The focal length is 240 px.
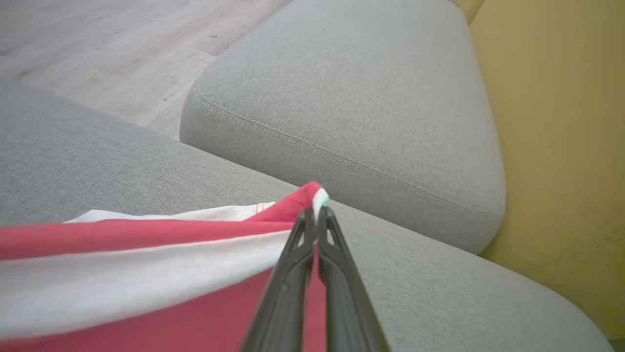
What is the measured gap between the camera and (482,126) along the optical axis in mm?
437

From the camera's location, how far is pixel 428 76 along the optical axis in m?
0.461

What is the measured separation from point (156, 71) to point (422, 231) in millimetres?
1013

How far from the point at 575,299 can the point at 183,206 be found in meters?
0.514

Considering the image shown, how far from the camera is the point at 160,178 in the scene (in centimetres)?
22.1

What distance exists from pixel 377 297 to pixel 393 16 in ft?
2.256

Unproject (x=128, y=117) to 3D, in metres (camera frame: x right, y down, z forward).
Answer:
(-0.553, -0.235, 0.709)

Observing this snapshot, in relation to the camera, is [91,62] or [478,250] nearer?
[478,250]

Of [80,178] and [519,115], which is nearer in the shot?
[80,178]

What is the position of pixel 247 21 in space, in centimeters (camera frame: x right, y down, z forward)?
(-33.1, -88.2, 119.6)

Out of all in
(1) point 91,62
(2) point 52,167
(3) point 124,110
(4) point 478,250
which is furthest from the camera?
(1) point 91,62

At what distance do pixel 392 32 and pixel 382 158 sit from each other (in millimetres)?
383

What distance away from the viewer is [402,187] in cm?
34.6

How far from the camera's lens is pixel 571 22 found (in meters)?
0.418

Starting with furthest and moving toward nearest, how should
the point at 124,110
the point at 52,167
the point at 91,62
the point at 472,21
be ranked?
1. the point at 472,21
2. the point at 91,62
3. the point at 124,110
4. the point at 52,167

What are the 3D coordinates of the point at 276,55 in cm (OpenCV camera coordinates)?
(-6.2, -23.5, 40.0)

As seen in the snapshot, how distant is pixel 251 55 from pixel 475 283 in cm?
44.5

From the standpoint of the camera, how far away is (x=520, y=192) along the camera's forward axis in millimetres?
387

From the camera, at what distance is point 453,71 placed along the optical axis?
1.694 ft

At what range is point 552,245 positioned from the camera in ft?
1.065

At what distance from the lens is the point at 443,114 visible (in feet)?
1.338

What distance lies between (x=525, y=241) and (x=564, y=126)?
187mm

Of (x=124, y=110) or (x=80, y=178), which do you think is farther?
(x=124, y=110)
